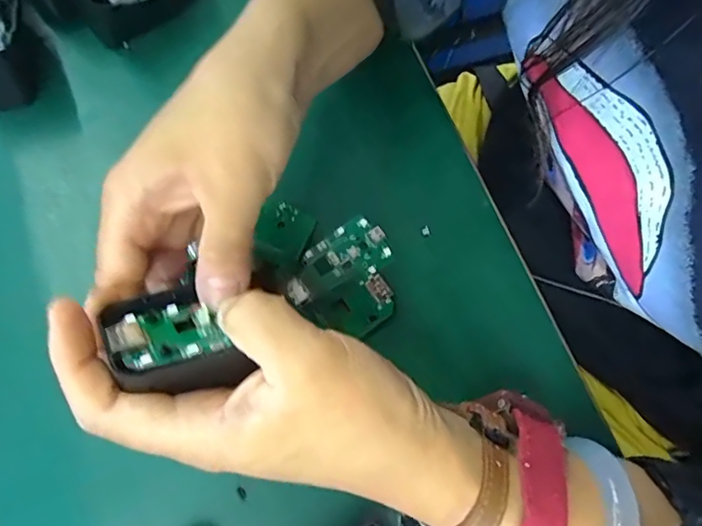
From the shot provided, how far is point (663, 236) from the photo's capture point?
0.190 meters

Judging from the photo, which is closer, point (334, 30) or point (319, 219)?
point (334, 30)

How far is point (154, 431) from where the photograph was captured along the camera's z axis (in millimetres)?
162

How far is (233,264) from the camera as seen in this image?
195 mm

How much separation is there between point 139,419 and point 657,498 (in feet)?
0.637

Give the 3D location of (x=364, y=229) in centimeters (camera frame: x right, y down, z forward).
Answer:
(0.7, -1.8, 27.9)

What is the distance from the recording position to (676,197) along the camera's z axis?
18.3 cm

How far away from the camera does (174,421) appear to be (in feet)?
0.538

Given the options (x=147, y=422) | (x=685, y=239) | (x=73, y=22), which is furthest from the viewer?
(x=73, y=22)

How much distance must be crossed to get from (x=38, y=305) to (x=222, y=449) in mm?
201

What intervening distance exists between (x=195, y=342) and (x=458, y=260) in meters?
0.154

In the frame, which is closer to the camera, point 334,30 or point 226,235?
point 226,235

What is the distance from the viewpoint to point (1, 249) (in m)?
0.288

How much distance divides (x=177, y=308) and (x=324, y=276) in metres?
0.090

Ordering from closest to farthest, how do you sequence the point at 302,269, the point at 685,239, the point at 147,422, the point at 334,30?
1. the point at 147,422
2. the point at 685,239
3. the point at 334,30
4. the point at 302,269

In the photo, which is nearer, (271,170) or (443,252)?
(271,170)

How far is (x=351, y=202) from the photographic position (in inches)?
10.91

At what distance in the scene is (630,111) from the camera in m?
0.191

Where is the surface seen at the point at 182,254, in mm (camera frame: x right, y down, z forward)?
(-78, -4, 231)

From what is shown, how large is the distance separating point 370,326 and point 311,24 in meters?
0.144

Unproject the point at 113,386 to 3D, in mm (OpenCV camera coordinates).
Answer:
(-78, 40, 164)

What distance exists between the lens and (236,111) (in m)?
0.185

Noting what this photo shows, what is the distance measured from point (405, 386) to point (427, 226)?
129mm
